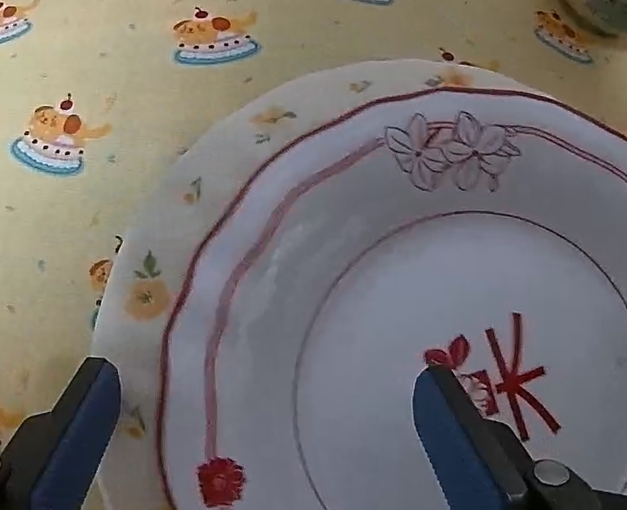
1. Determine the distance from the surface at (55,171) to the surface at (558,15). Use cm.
~27.0 centimetres
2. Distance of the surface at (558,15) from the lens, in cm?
~23.8 centimetres
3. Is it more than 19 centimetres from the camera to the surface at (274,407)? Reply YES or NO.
NO
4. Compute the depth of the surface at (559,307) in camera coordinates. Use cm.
~14.3 centimetres
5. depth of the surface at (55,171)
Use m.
~0.179 metres
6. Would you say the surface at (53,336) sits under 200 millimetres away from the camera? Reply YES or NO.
YES
